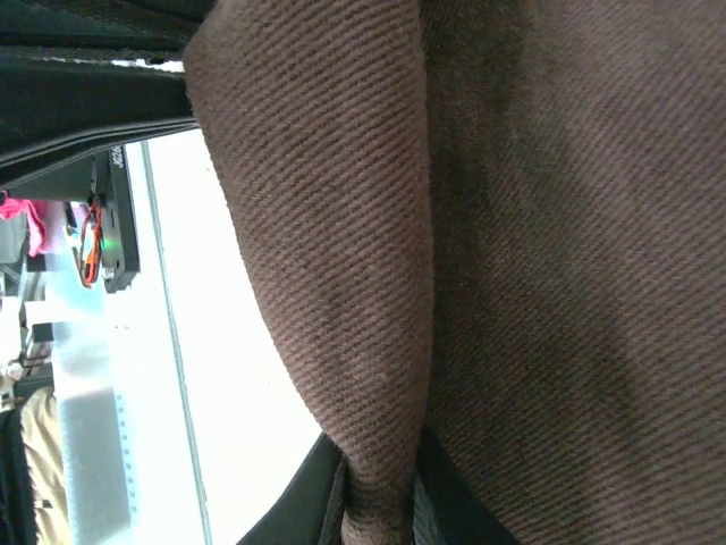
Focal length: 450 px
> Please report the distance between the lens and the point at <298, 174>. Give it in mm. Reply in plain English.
The estimated depth of the point at <298, 174> from the camera is 64 millimetres.
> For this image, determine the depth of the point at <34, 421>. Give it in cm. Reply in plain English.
The camera sees the point at <34, 421> at a depth of 84.2 centimetres.
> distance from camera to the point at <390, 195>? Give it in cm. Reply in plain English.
The depth of the point at <390, 195> is 6.4 centimetres.
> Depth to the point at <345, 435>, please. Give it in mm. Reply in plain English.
The range from the camera to the point at <345, 435> is 70 millimetres.
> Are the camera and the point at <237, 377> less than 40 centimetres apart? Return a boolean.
True
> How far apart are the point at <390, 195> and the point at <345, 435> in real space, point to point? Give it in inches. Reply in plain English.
Straight-line distance, the point at <390, 195> to the point at <345, 435>: 1.5 inches.
